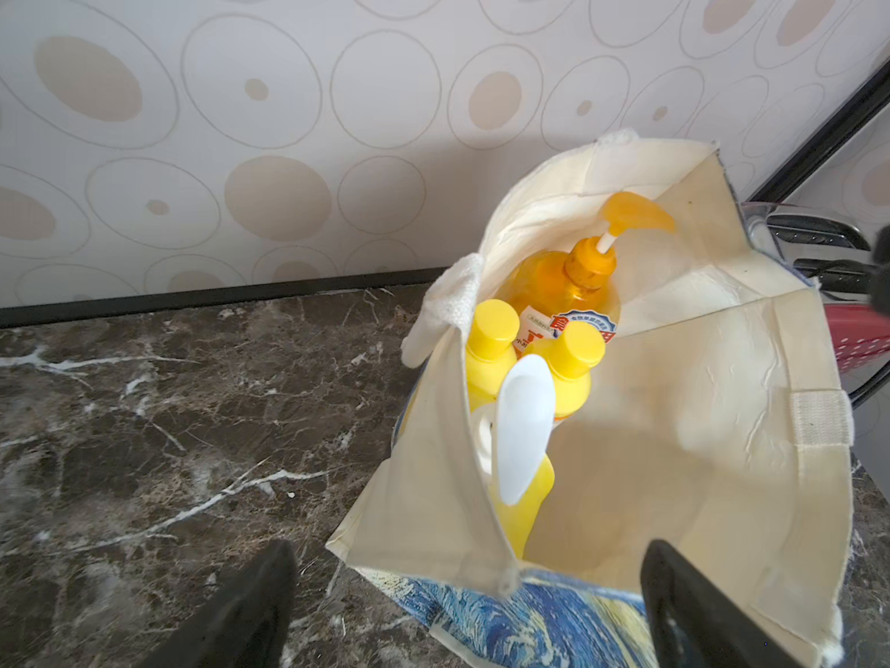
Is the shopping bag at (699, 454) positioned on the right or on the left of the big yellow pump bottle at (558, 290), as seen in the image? Right
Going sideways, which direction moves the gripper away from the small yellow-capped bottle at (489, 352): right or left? Left
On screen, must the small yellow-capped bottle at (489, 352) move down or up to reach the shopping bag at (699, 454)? Down
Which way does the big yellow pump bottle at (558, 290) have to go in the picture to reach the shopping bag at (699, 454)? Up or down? Down
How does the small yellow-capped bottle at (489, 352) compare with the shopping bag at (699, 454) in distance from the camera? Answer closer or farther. Closer
